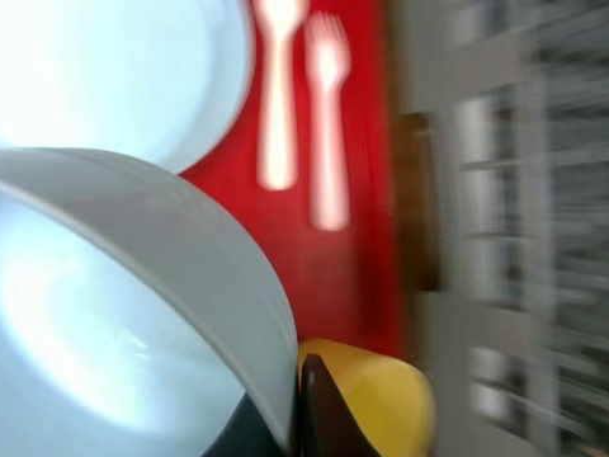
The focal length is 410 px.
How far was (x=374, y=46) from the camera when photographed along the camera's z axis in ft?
1.061

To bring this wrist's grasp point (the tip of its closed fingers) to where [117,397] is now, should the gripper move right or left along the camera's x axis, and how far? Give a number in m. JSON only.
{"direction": "left", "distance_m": 0.056}

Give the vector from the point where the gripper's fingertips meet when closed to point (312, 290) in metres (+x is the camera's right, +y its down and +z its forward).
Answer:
(0.008, 0.012, 0.213)

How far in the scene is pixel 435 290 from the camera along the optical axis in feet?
1.146

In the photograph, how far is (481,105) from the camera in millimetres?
293

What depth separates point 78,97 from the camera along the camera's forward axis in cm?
23.4

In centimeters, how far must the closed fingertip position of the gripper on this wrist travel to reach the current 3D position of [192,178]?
19.6

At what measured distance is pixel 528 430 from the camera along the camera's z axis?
31.0cm

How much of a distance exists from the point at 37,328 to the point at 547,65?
0.394 m

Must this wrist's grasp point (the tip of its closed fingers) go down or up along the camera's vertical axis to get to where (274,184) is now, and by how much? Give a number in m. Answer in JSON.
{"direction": "up", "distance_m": 0.065}

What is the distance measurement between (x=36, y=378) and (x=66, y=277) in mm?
33

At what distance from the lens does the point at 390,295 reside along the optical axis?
33.9cm

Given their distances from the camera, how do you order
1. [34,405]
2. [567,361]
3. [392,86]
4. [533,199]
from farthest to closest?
[567,361] > [392,86] > [533,199] > [34,405]

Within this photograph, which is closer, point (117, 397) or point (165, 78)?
point (117, 397)

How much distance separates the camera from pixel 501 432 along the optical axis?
0.312 metres

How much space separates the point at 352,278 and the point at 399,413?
105 millimetres

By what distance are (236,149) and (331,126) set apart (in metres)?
0.075

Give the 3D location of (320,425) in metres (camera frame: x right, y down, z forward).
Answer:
(0.002, 0.030, 0.062)

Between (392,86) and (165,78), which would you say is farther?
(392,86)

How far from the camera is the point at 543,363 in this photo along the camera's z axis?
33.9cm

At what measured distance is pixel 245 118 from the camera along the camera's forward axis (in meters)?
0.280

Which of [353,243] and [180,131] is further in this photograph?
[353,243]

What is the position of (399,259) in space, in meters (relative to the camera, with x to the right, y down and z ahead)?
(0.078, 0.026, 0.345)

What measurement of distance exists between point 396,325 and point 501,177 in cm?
14.2

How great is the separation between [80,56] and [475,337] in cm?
33.1

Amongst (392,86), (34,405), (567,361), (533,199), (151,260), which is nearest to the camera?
(151,260)

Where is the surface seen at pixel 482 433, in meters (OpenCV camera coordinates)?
(0.141, 0.162, 0.326)
